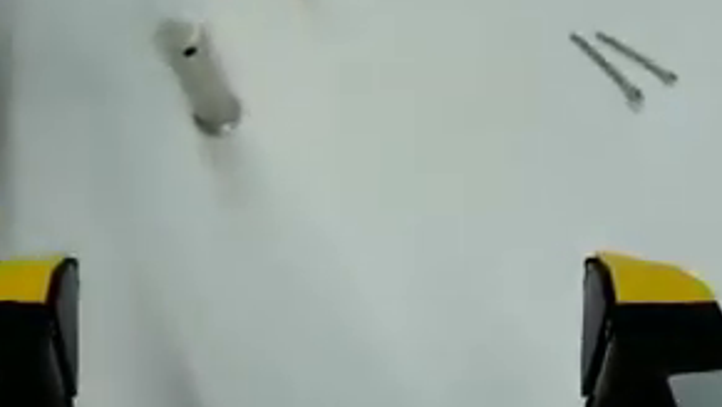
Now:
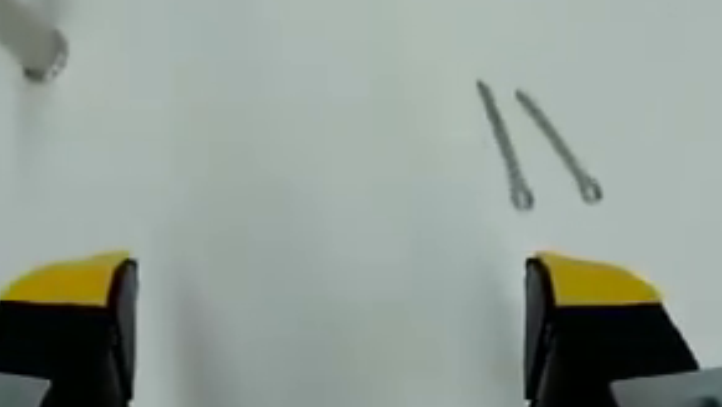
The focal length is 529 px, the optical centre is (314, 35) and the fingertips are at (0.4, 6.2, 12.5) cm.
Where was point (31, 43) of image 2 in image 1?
[214, 93]
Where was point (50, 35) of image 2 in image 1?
[225, 88]
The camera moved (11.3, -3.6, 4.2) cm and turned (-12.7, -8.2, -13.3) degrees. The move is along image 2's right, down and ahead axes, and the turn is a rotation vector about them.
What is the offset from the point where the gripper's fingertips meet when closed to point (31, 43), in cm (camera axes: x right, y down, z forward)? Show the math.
Match in image 1: (214, 93)
Lens distortion: too large to triangulate
Estimated depth ~ 20.5 cm
Right of the camera ~ -12.3 cm
Down from the camera ~ 0.4 cm
From the fingertips = (right, down, depth) - fingertips = (-12.3, 0.4, 20.5) - (0.4, 6.2, 12.5) = (-12.7, -5.8, 8.0) cm
If I closed now, would that point be between the fingertips? no
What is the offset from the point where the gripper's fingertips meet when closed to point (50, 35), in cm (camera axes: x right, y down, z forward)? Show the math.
Match in image 1: (225, 88)
Lens distortion: too large to triangulate
Estimated depth ~ 21.6 cm
Right of the camera ~ -11.8 cm
Down from the camera ~ 0.0 cm
From the fingertips = (right, down, depth) - fingertips = (-11.8, 0.0, 21.6) - (0.4, 6.2, 12.5) = (-12.2, -6.2, 9.1) cm
If I closed now, would that point be between the fingertips? no
